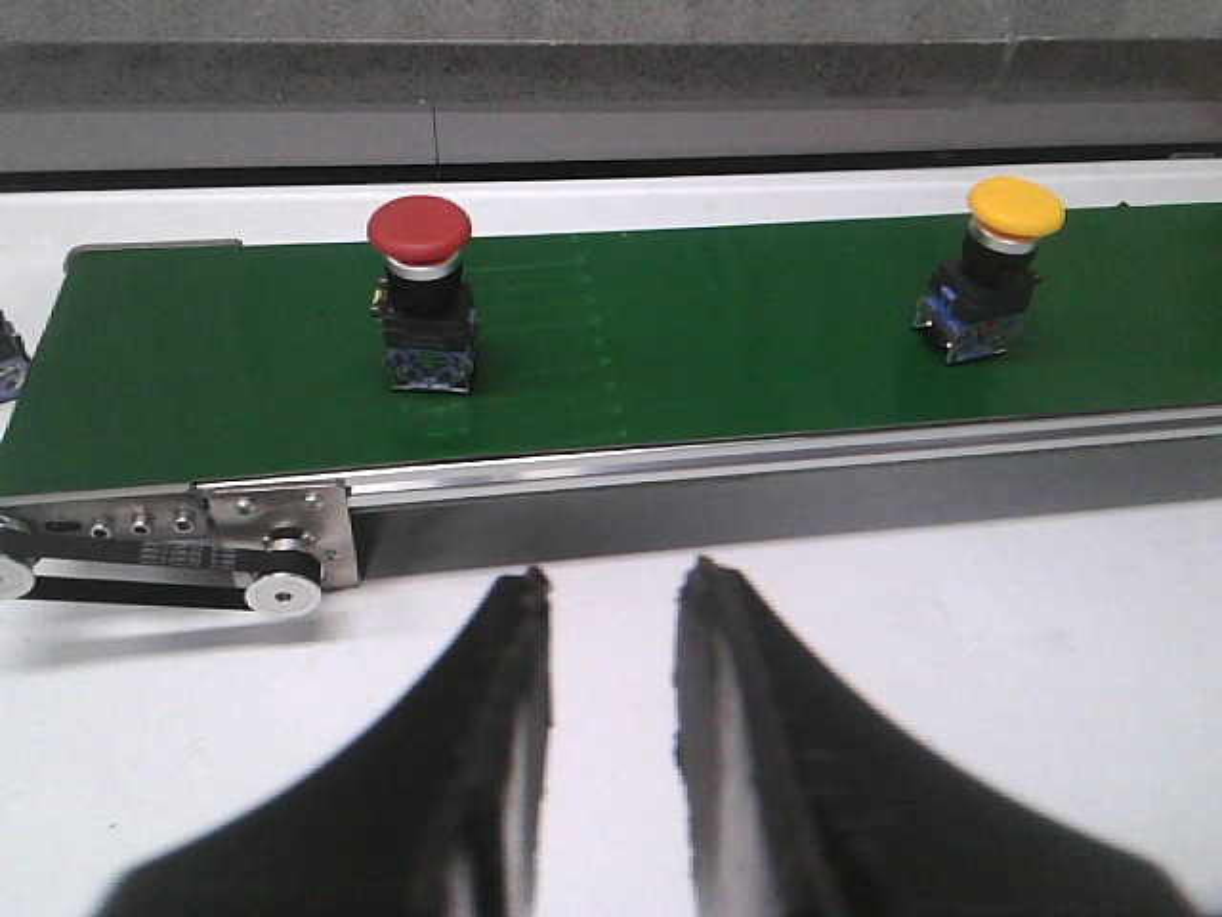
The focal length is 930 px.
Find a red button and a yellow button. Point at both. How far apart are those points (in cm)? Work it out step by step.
Red button: at (413, 230), depth: about 34.6 cm
Yellow button: at (1016, 209), depth: about 38.3 cm
Offset in the image plane: about 23.8 cm
Depth offset = 38.3 - 34.6 = 3.7 cm
Straight-line distance = sqrt(offset in the image plane^2 + depth offset^2) = sqrt(23.8^2 + 3.7^2) = 24.1 cm
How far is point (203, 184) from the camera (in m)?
0.605
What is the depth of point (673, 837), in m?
0.339
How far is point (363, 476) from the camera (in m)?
0.359
